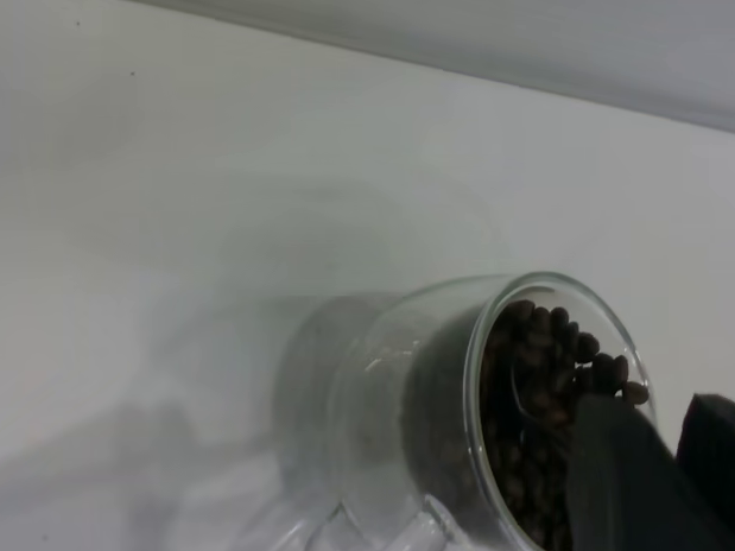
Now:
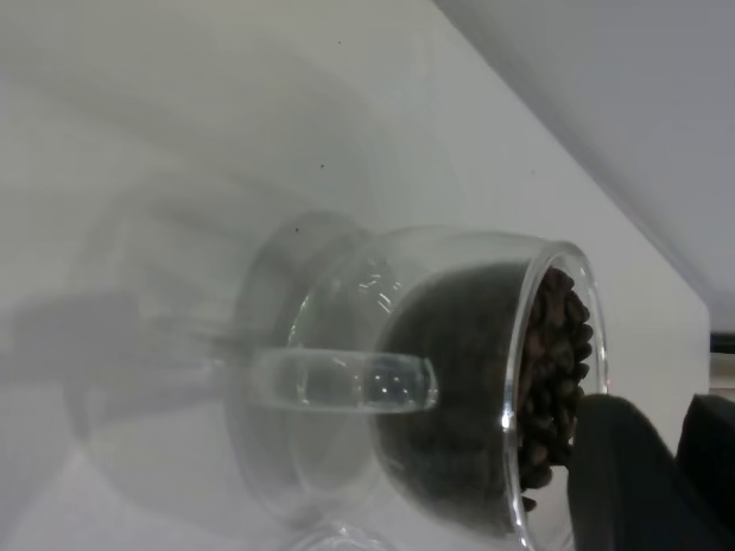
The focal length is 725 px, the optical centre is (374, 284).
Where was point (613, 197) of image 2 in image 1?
[718, 123]
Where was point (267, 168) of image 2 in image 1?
[275, 293]
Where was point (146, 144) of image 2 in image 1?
[156, 327]
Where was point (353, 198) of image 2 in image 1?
[373, 278]
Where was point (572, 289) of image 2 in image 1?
[567, 315]
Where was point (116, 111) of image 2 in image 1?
[123, 314]
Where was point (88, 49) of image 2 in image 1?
[85, 280]
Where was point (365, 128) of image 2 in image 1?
[367, 212]
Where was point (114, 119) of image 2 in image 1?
[123, 321]
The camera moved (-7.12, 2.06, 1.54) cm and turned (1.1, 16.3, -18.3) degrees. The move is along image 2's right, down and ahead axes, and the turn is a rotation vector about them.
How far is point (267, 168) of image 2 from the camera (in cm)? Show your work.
Match in image 1: (275, 293)
Lens distortion: small
With the camera's turn undone = (275, 293) rotated by (-1.1, -16.3, 18.3) degrees = (54, 239)
Shift in x = 54 - 267 = -213 px
Pixels from centre = 54 - 374 = -320 px
Depth = (focal length * move right - pixels from centre * move ahead) / shift = (725 * (-7.12) - (-320) * 1.54) / (-213) = (-5162 - (-492.8)) / (-213) = -4669.2 / (-213) = 21.9 cm
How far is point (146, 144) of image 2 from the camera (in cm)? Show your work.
Match in image 1: (156, 327)
Lens distortion: small
With the camera's turn undone = (156, 327) rotated by (-1.1, -16.3, 18.3) degrees = (-99, 231)
Shift in x = -99 - 146 = -245 px
Pixels from centre = -99 - 374 = -473 px
Depth = (focal length * move right - pixels from centre * move ahead) / shift = (725 * (-7.12) - (-473) * 1.54) / (-245) = (-5162 - (-728.42)) / (-245) = -4433.58 / (-245) = 18.1 cm
